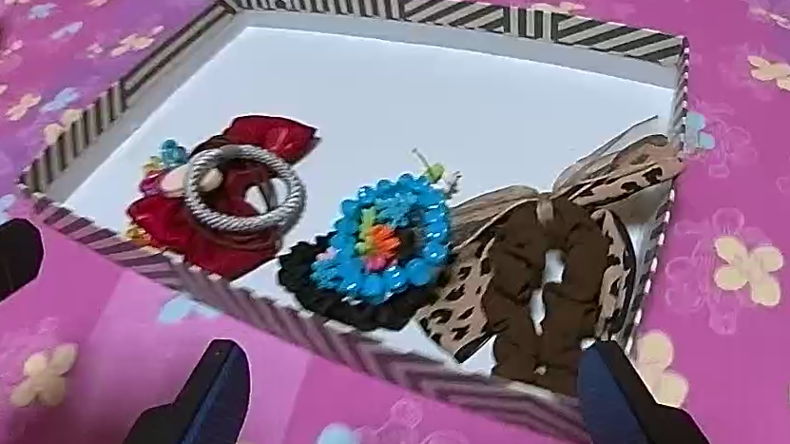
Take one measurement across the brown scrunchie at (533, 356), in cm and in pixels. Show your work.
True size ≈ 4.2 cm
Edge pixels: (488, 282), (600, 302)
Size in pixels = √((600 − 488)² + (302 − 282)²) = 114 px
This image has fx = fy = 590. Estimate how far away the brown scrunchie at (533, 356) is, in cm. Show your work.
Depth = focal length × true size ÷ size in pixels = 590 × 4.2 ÷ 114 = 21.7 cm
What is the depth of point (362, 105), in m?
0.34
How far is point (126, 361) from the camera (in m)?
0.24
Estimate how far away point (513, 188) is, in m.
0.24
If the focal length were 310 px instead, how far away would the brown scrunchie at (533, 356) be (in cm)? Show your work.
Depth = focal length × true size ÷ size in pixels = 310 × 4.2 ÷ 114 = 11.4 cm
